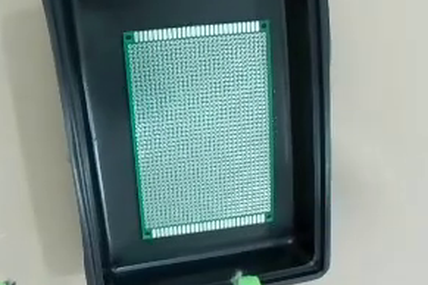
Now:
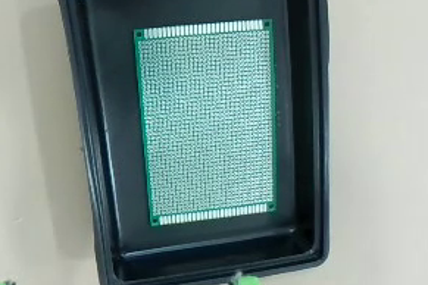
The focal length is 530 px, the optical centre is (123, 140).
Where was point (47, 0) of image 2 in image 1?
[31, 2]
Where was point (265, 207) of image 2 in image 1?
[262, 218]
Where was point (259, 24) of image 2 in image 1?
[255, 25]
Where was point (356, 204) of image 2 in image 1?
[356, 212]
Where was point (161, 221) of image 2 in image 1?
[153, 234]
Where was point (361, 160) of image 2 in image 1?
[360, 167]
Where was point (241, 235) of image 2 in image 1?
[237, 247]
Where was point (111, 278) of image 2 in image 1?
out of view
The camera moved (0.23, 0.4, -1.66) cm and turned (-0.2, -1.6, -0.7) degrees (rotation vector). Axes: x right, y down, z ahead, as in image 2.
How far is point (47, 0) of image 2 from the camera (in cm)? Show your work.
In image 1: (31, 2)
Lens distortion: too large to triangulate
Estimated depth ≈ 28.2 cm
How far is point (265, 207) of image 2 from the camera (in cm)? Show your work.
In image 1: (262, 218)
Lens distortion: small
Without the rotation = (262, 218) rotated by (0.2, 1.6, 0.7) degrees = (277, 219)
Disparity in x = 277 − 265 = 12 px
Pixels from centre = 277 − 123 = 154 px
Depth = (focal length × move right − pixels from centre × move ahead) ÷ disparity = (530 × 0.23 − 154 × (-1.66)) ÷ 12 = (121.9 − (-255.64)) ÷ 12 = 377.54 ÷ 12 = 31.5 cm
